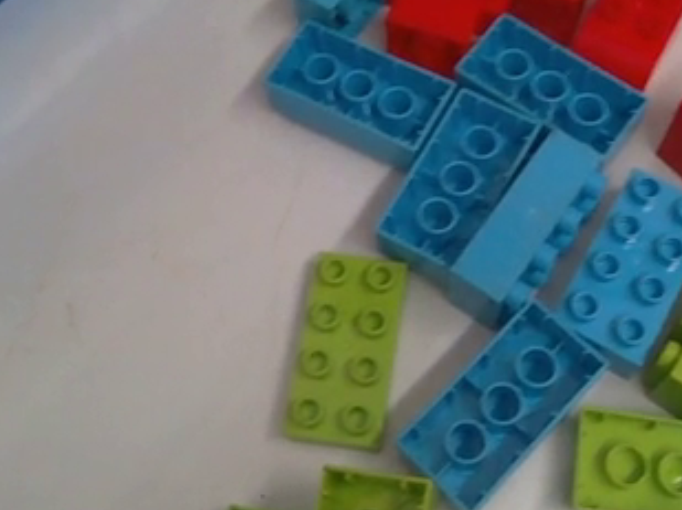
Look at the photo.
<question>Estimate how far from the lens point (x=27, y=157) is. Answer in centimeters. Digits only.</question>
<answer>34.1</answer>
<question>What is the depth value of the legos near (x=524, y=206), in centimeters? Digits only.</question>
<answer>28.1</answer>
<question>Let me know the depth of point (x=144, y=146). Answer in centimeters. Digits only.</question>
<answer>33.8</answer>
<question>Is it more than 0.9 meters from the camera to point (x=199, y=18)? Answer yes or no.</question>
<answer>no</answer>
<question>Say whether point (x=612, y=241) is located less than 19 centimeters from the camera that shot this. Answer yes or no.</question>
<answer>no</answer>
